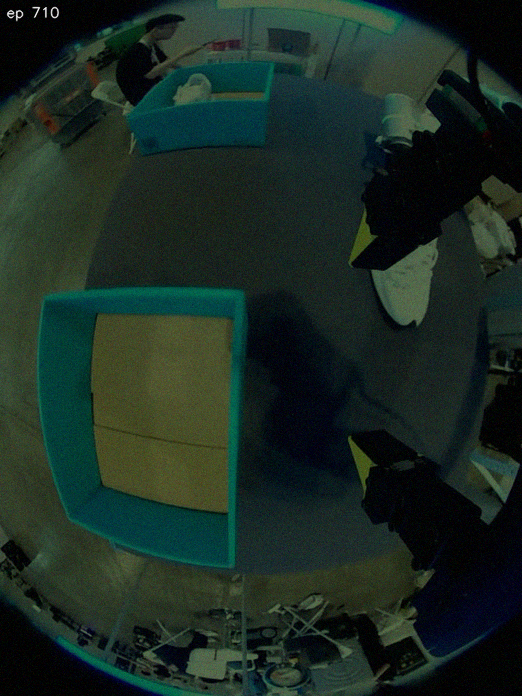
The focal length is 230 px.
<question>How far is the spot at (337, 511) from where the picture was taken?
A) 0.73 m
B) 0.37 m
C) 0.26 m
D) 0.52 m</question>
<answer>B</answer>
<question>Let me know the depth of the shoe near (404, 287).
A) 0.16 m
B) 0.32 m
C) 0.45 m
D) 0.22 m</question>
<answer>B</answer>
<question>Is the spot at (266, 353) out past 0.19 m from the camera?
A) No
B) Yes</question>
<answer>B</answer>
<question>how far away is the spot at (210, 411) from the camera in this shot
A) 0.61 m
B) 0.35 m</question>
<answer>B</answer>
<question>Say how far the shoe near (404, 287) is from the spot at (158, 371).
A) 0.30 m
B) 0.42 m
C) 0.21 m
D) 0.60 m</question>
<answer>B</answer>
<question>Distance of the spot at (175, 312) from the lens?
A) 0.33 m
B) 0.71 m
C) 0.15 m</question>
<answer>A</answer>
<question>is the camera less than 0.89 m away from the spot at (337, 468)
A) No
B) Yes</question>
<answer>B</answer>
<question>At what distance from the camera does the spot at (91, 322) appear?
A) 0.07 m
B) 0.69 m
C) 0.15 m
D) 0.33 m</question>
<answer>D</answer>
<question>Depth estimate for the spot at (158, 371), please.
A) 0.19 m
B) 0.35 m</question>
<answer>B</answer>
